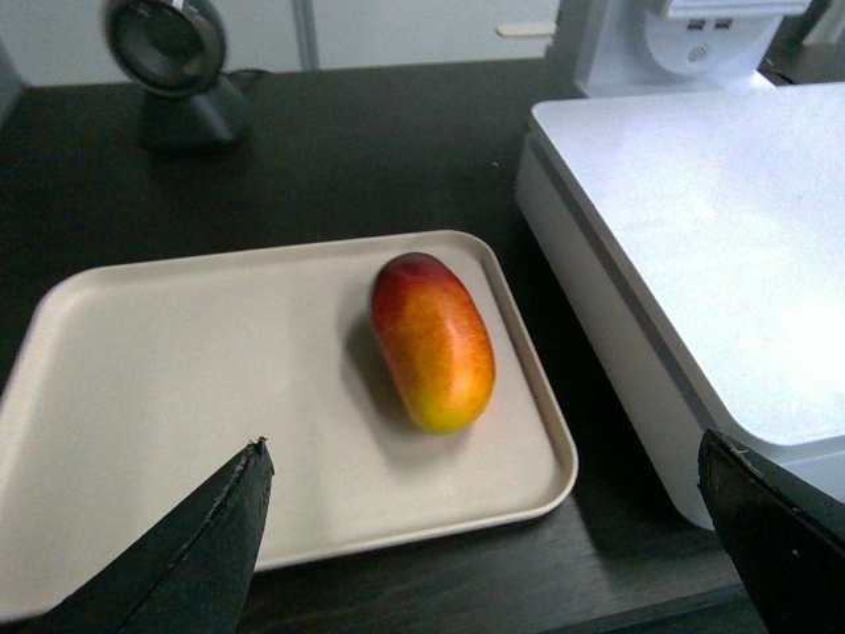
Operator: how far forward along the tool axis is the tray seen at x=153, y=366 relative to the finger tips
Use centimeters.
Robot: 18.9 cm
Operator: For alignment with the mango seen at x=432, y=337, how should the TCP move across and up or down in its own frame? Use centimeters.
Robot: left: 1.0 cm and down: 7.1 cm
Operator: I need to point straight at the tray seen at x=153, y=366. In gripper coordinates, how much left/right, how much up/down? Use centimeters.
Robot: left: 17.8 cm and down: 11.2 cm
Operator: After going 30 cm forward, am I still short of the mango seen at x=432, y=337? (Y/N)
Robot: N
